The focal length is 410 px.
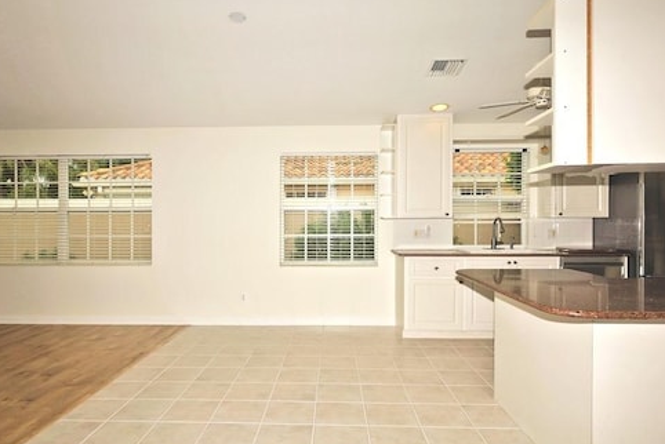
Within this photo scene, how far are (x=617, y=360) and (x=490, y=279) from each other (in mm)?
752

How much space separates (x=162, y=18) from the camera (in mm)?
2643

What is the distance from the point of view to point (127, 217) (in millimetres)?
5085

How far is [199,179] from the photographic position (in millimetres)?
5071

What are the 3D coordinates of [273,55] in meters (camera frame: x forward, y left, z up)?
(3.20, 0.46, 1.26)

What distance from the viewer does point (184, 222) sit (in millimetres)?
5058

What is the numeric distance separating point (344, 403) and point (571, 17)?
8.00ft

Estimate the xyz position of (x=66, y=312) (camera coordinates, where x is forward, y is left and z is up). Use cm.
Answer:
(494, 332, -113)

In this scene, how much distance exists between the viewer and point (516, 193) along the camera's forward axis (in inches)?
202

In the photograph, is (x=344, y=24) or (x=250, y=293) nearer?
(x=344, y=24)

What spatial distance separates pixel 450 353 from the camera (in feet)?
12.5

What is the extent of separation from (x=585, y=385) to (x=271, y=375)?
2.19 m

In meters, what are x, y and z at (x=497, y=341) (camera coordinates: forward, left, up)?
(2.68, -1.07, -0.78)

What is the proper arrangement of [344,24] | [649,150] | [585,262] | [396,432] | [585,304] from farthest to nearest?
[585,262] > [344,24] > [396,432] > [649,150] > [585,304]

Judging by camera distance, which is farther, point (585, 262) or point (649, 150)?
point (585, 262)

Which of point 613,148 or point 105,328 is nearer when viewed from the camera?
point 613,148

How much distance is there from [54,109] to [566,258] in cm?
558

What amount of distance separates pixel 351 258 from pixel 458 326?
1496 mm

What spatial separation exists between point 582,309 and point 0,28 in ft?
12.2

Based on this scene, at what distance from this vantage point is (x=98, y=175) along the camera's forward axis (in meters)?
5.10

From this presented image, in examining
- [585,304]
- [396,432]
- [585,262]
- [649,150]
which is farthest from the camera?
[585,262]

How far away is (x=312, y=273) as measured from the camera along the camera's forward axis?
507 cm

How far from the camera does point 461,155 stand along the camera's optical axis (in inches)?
203
